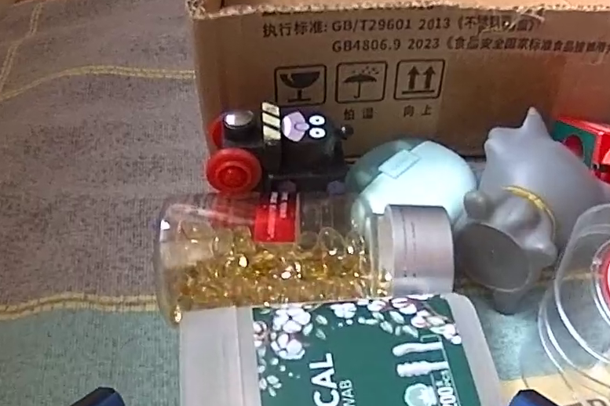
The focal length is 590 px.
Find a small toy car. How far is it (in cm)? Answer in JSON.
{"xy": [265, 148], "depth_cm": 19.6}
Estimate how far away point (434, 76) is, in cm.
22.7
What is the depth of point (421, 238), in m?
0.177
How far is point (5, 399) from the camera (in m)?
0.181
